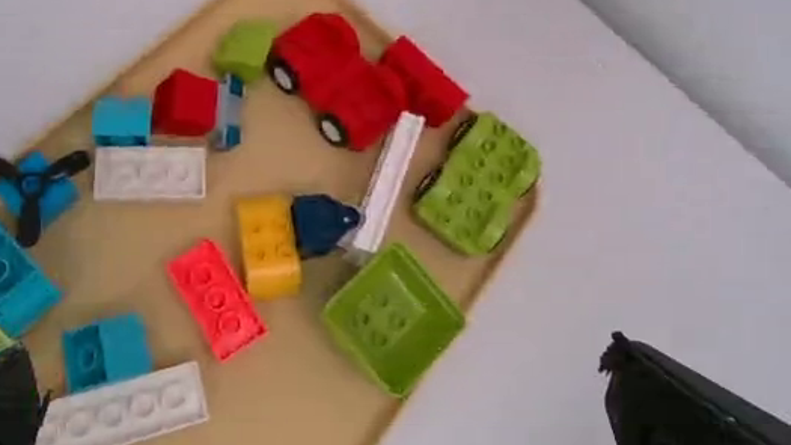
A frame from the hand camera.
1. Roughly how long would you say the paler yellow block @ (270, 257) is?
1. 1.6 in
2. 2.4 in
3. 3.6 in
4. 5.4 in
2
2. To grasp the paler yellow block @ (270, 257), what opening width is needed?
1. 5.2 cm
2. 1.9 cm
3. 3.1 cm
3
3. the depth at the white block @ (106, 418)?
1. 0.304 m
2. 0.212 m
1
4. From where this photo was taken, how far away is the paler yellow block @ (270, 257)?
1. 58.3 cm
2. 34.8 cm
2
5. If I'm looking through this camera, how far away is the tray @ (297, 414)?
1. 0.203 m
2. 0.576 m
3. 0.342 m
3
